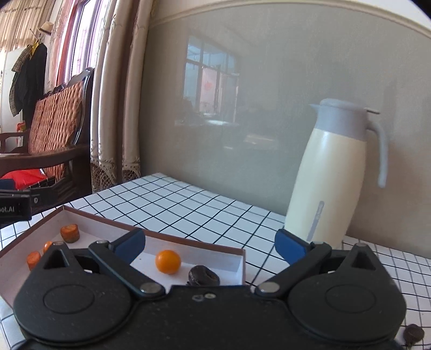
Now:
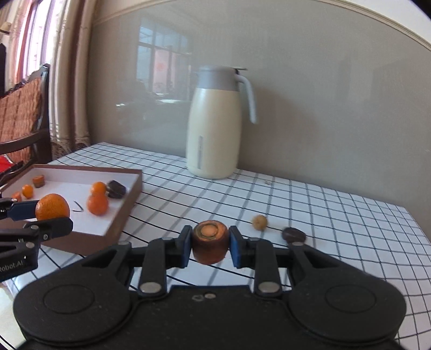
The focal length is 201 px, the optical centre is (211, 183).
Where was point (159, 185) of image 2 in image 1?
[260, 266]
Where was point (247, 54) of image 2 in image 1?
[362, 89]
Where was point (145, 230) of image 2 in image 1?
out of view
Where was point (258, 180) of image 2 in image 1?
hidden
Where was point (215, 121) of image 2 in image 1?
[342, 182]
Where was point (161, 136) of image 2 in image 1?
[242, 179]
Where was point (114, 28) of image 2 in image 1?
[178, 31]
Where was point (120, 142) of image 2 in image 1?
[180, 175]
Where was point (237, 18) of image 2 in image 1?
[347, 40]
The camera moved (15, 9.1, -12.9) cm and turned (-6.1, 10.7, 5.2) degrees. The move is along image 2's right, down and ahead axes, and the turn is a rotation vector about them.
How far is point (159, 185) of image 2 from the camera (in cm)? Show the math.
Match in image 1: (260, 266)
Lens distortion: too large to triangulate
Estimated depth ≈ 45.7 cm
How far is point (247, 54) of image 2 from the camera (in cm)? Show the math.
Match in image 1: (362, 89)
Lens distortion: too large to triangulate
Estimated depth ≈ 47.2 cm
